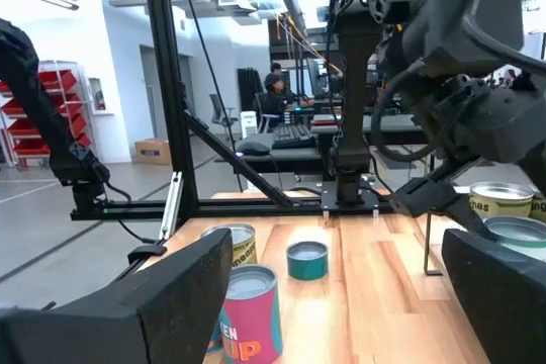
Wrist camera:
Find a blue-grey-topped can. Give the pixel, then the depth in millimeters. (519, 233), 317mm
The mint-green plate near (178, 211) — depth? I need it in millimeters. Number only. not in this picture
